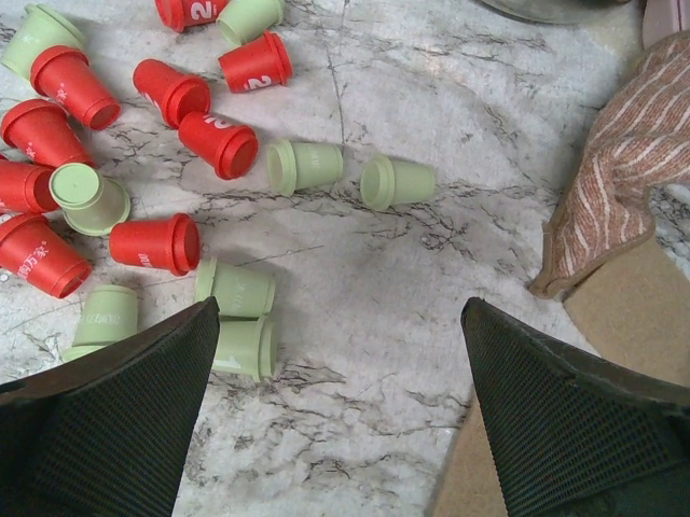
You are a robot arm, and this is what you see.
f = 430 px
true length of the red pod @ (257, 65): 44 mm
